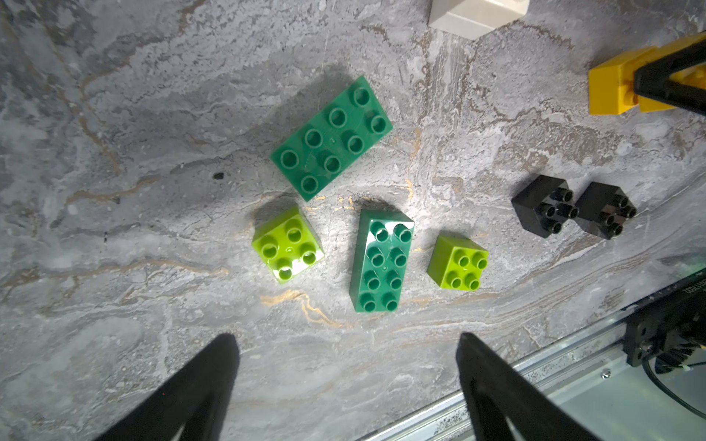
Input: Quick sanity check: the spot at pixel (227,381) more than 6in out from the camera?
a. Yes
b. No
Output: b
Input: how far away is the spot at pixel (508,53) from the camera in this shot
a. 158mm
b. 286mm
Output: a
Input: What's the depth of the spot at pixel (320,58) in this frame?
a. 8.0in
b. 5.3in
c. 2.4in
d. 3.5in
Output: b
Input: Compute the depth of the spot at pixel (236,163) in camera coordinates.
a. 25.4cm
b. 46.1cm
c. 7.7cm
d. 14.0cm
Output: d
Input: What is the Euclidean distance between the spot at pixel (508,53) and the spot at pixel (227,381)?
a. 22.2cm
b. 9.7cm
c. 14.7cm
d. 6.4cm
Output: a
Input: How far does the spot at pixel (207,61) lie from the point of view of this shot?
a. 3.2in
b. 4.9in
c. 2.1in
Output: b
